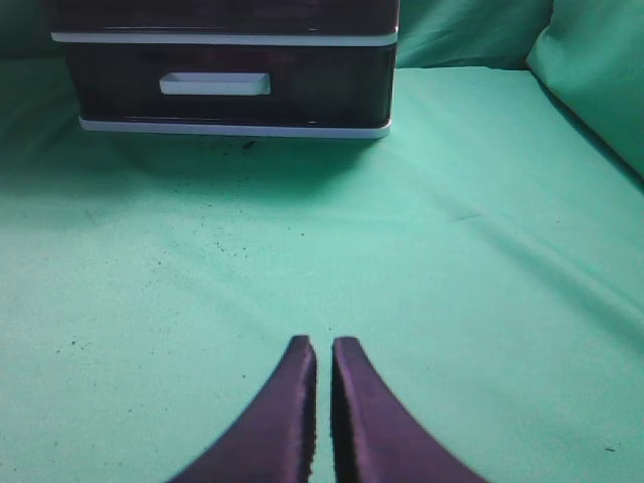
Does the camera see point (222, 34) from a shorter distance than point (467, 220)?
no
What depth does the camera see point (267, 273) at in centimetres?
32.1
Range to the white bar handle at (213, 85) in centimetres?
44.0
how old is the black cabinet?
Can't tell its age from a photo.
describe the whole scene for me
A black cabinet with light grey trim and a pale handle sits at the top of the view on a green, cloth-like surface. Most of the surface in front of it is clear apart from a few small dark specks, and it rises into a fold on the right. Two dark gripper fingers poke in from the bottom edge.
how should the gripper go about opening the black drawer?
Get a secure hold on the pale handle and pull slowly straight out, without twisting.
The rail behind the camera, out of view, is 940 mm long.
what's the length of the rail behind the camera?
The rail is 940 mm long, per the note given.
